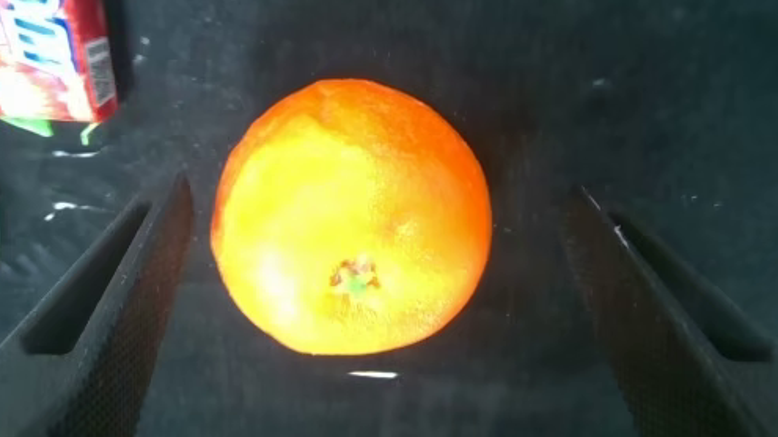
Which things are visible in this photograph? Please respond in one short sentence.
The photograph shows an orange citrus fruit, part of a red package with a barcode, and two dark gripper fingers.
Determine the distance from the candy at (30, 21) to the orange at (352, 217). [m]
0.09
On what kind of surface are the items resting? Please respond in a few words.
A dark, scuffed surface
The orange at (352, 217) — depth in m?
0.11
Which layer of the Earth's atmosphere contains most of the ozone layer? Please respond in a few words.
The stratosphere
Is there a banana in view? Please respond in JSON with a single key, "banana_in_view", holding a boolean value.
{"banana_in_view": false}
